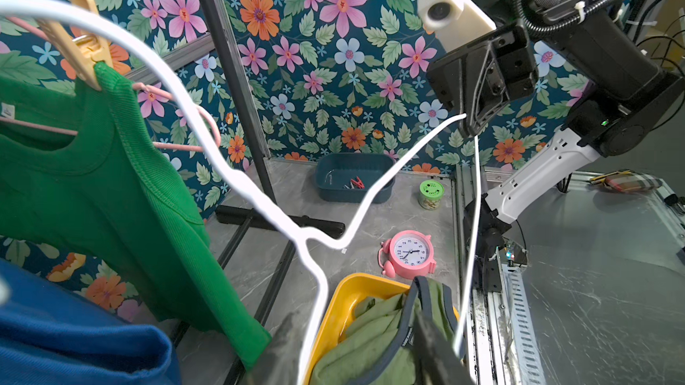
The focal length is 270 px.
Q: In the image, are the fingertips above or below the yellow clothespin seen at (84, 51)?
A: below
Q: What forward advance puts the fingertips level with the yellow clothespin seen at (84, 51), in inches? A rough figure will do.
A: 5 in
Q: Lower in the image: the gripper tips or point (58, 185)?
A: the gripper tips
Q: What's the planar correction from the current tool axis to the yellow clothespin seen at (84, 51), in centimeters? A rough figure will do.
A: 18 cm to the left, 8 cm up
